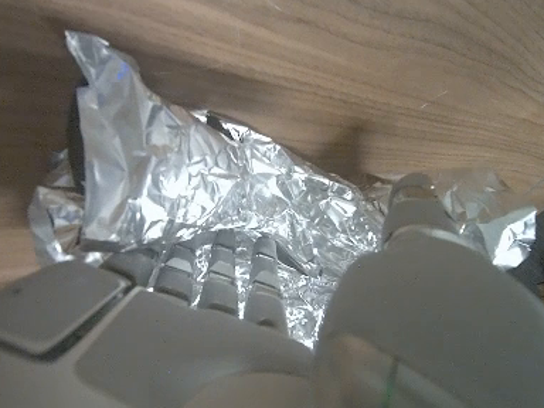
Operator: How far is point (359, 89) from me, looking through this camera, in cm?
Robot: 22.8 cm
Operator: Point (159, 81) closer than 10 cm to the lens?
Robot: no
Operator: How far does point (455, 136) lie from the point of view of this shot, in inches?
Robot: 13.1 in
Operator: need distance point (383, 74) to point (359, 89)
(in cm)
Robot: 1.8 cm
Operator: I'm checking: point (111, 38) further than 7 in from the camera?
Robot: no
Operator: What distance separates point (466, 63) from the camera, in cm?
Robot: 26.2 cm
